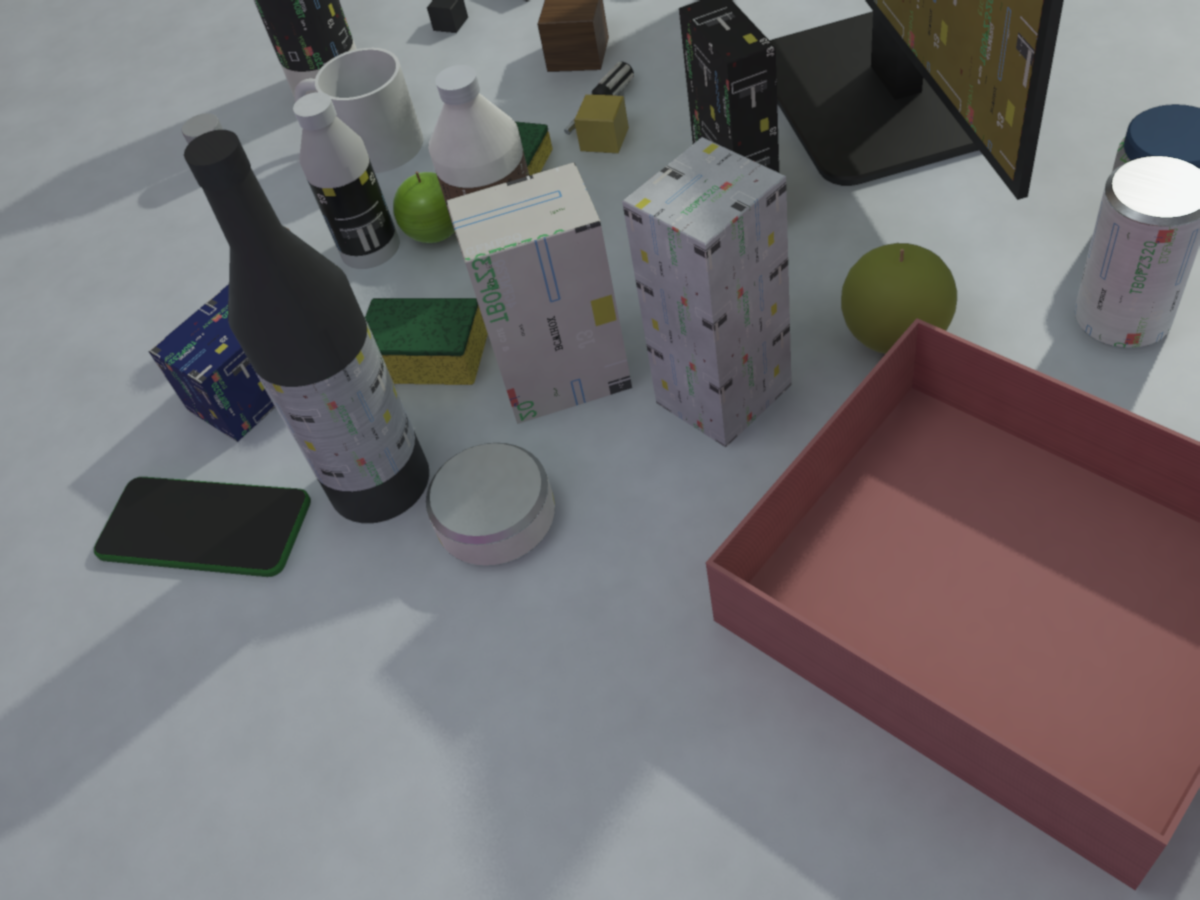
From the camera, how far is the block at <447, 15>?
Options: 32 cm | 118 cm | 61 cm | 16 cm
=> 118 cm
what's the real distance the surface at <203, 411> to the box at <730, 80>
Options: 197 cm | 23 cm | 96 cm | 47 cm
=> 47 cm
If I'm looking through this camera, how far away is the bottle at <310, 345>?
Options: 120 cm | 68 cm
=> 68 cm
What distance is the surface at <842, 705> from the camera at?
Options: 31 cm | 46 cm | 69 cm
=> 69 cm
For this image, determine the depth of the box at <730, 80>.
Options: 38 cm | 18 cm | 82 cm
=> 82 cm
Distance from camera: which is greater, the surface at <617, 157> or the surface at <938, 455>?
Options: the surface at <938, 455> | the surface at <617, 157>
=> the surface at <617, 157>
